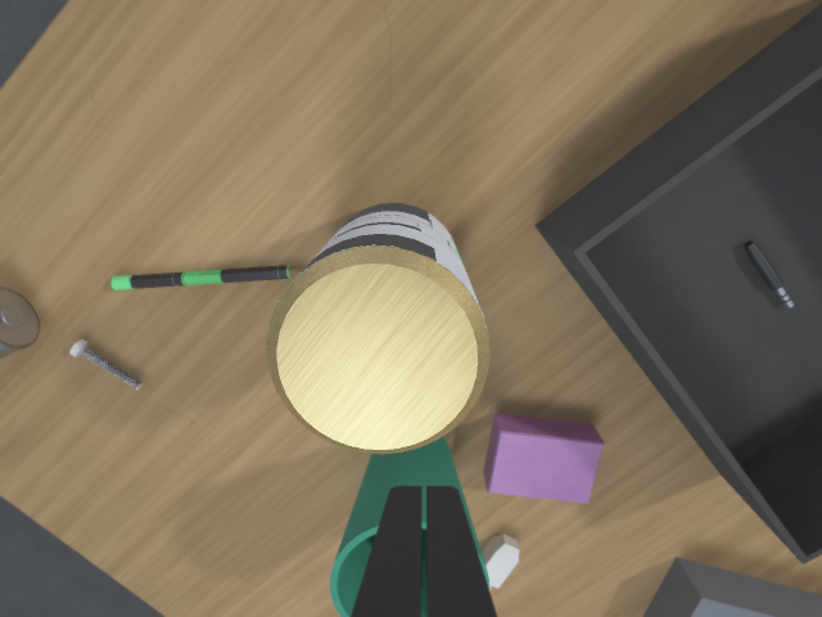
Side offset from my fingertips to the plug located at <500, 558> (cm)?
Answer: Close to 4.6 cm to the right.
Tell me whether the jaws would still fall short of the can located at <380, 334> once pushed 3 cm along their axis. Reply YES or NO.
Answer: YES
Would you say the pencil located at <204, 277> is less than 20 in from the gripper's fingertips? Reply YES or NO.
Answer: YES
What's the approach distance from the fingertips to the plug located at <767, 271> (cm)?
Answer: The plug located at <767, 271>: 16.9 cm.
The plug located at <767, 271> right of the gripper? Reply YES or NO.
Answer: YES
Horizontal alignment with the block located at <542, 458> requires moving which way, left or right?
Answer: Hmm, right.
